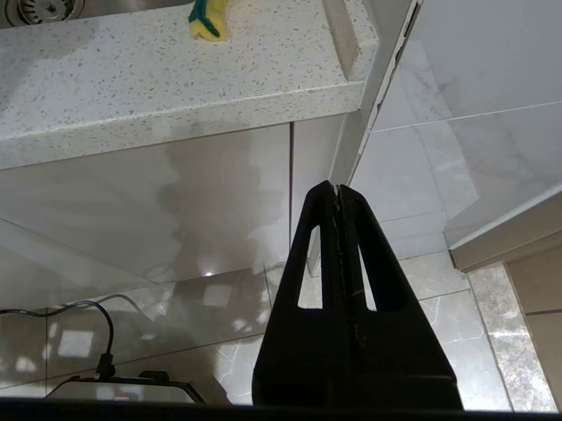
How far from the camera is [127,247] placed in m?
0.656

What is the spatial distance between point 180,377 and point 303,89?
3.054ft

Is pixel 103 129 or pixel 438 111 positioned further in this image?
pixel 438 111

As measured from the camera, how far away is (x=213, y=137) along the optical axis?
1.196 ft

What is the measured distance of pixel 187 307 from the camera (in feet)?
3.423

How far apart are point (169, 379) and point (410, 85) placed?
97.4cm

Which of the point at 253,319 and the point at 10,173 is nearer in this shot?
the point at 10,173

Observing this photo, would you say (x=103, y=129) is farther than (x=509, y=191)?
No

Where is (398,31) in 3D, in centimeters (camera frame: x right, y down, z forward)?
(7.5, -11.4, 23.7)

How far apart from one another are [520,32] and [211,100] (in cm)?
22.8

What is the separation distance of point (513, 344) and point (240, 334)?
778mm

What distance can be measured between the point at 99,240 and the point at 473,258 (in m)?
0.905

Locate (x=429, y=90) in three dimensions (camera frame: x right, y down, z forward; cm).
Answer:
(12.4, -10.0, 30.8)

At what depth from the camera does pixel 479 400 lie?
39.58 inches

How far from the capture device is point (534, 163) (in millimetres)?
532

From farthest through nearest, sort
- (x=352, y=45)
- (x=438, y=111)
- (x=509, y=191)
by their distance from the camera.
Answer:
(x=509, y=191)
(x=438, y=111)
(x=352, y=45)

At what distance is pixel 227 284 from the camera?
1059 mm

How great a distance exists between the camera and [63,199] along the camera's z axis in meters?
0.444

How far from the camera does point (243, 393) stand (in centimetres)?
99.2

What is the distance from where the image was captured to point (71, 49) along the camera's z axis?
30.3 cm

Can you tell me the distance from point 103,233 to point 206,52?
0.373 m

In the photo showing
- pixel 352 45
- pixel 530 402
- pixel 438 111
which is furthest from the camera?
pixel 530 402

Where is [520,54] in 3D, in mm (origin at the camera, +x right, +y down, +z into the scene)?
(185, -121, 279)
